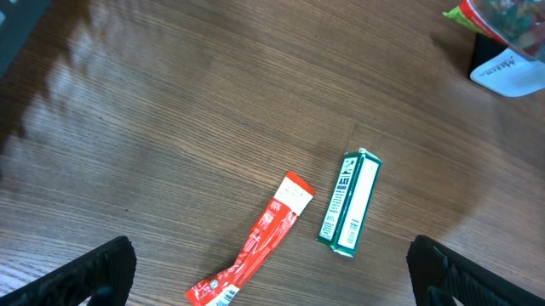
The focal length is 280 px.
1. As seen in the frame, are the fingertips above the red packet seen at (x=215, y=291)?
yes
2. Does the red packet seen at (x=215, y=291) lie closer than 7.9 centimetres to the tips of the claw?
no
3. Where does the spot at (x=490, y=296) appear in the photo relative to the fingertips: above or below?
below
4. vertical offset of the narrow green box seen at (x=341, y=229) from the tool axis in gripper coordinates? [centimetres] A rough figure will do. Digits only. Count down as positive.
10
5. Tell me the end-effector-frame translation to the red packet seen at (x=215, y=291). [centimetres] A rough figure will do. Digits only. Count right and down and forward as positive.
(-5, 14, 9)
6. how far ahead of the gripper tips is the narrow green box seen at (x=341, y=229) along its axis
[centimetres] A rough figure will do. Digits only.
13
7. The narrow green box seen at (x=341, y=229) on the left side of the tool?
no
